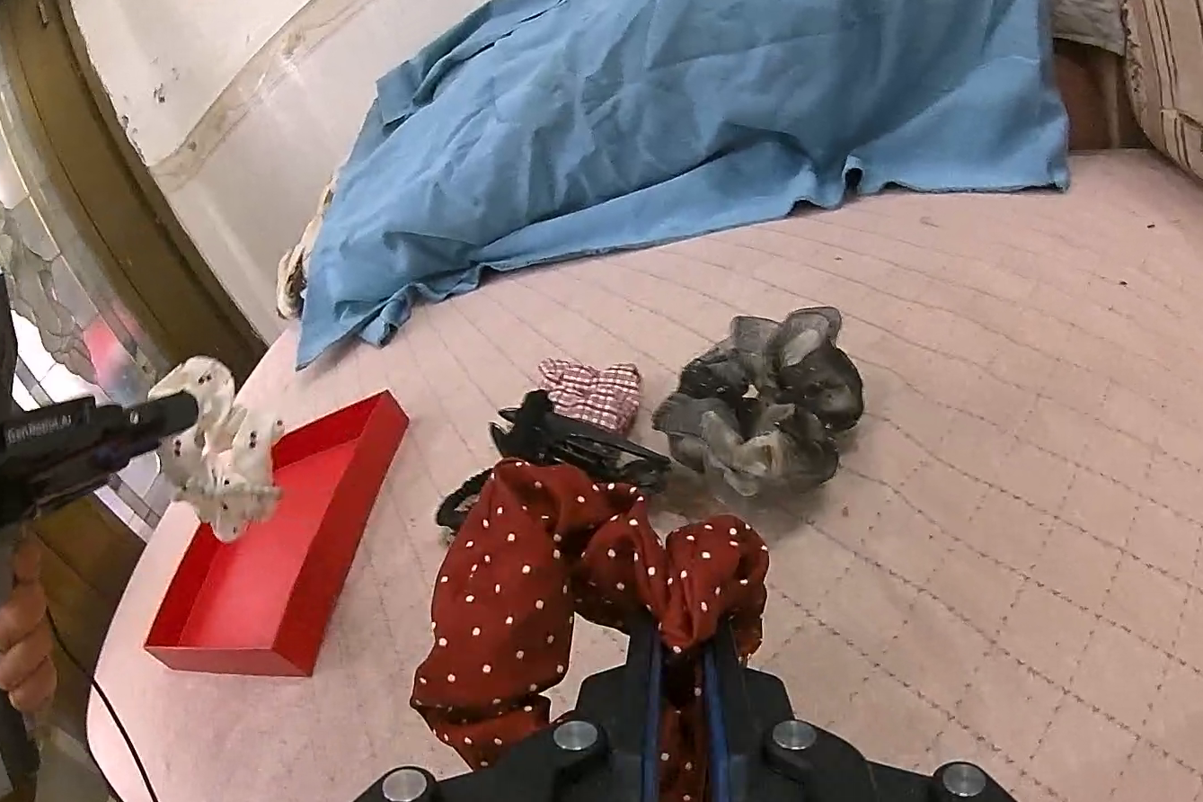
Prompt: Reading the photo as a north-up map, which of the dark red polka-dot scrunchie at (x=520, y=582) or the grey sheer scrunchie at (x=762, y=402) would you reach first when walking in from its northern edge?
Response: The grey sheer scrunchie.

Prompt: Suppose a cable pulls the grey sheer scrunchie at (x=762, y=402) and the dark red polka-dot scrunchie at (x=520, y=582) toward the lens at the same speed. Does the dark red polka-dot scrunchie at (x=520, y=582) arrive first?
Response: Yes.

